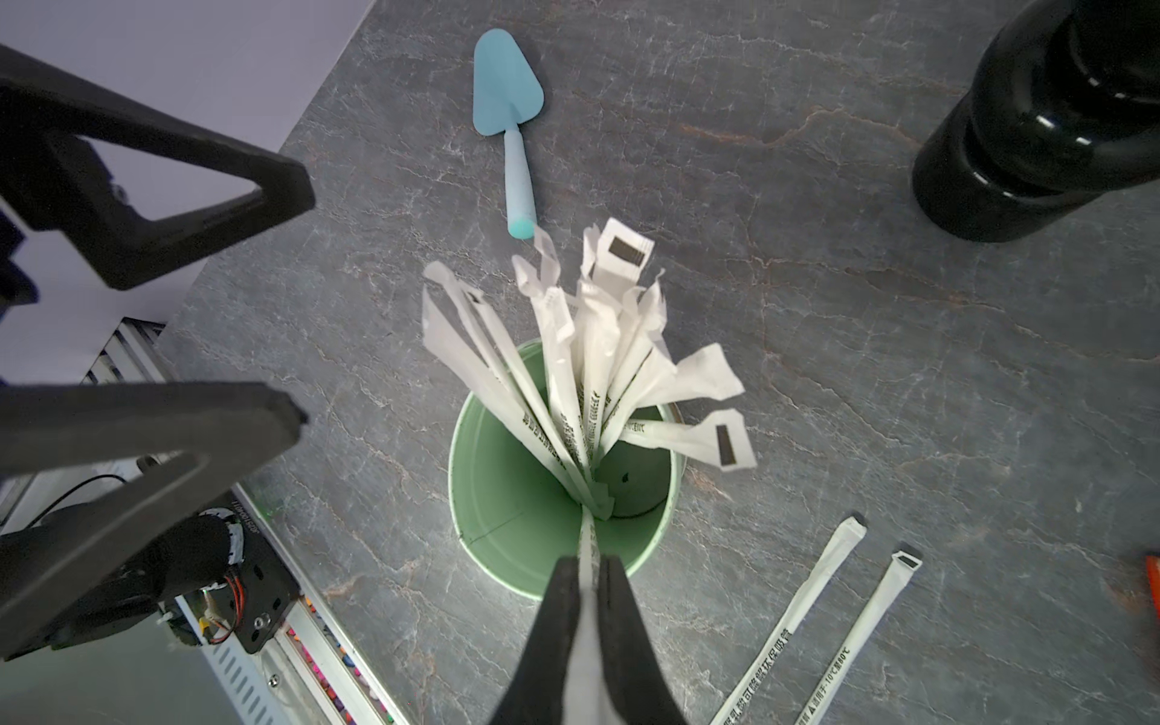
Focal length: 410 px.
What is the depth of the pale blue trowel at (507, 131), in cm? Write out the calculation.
Real size ≈ 16.2 cm
Opposite edges: (506, 203), (510, 34)
Size in pixels = √((510 - 506)² + (203 - 34)²) = 169 px
Depth = focal length · real size / size in pixels = 410 · 16.2 / 169 = 39.3 cm
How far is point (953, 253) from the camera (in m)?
0.283
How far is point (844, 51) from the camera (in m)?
0.322
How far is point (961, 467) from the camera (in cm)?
26.4
